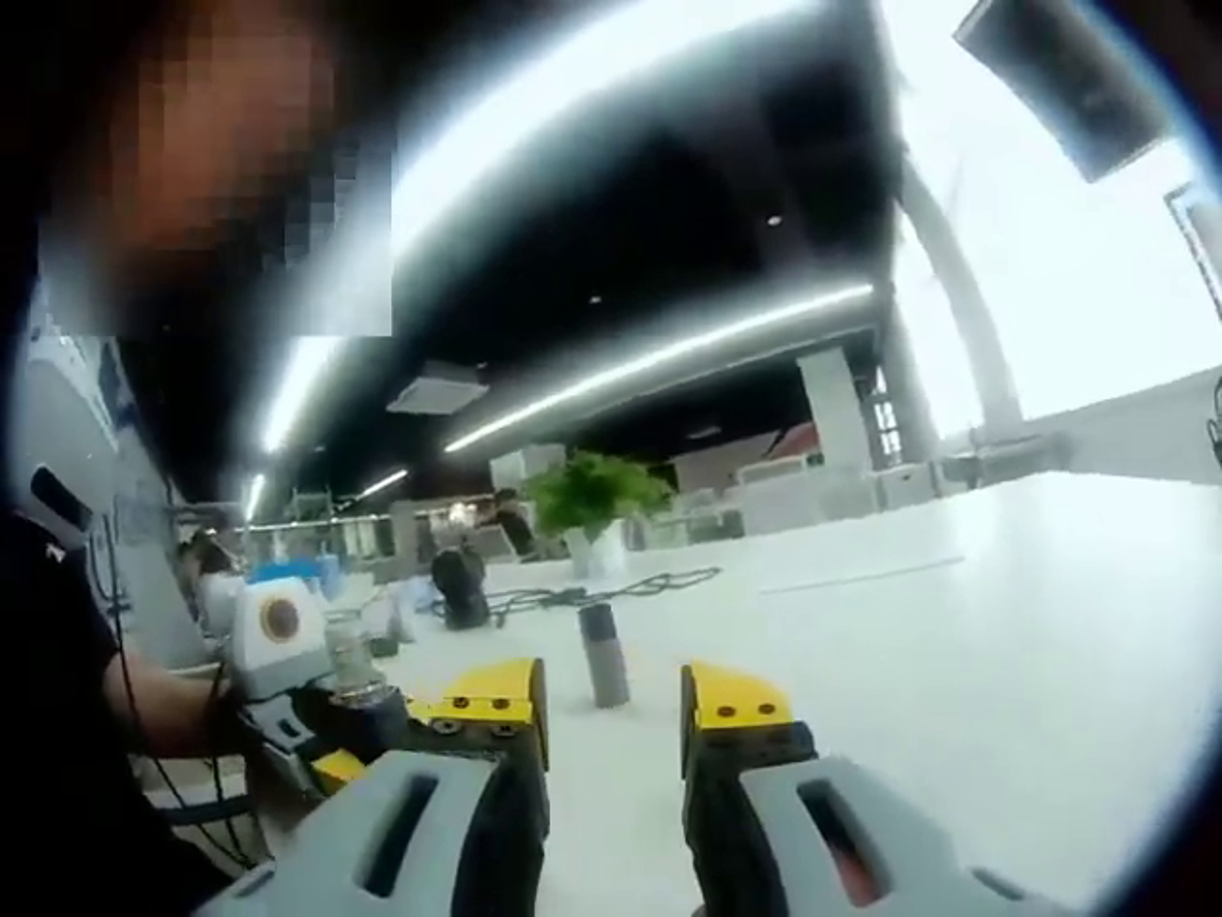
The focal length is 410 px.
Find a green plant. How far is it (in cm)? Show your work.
Pixel: (587, 491)
Edges: (537, 517), (645, 469)
Apparent size = √((645 − 537)² + (517 − 469)²) = 118 px
Physical size ≈ 28.5 cm
Depth = focal length × physical size ÷ apparent size = 410 × 28.5 ÷ 118 = 99.0 cm
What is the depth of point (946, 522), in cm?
57.6
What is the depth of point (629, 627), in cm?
49.2
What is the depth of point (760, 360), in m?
4.88
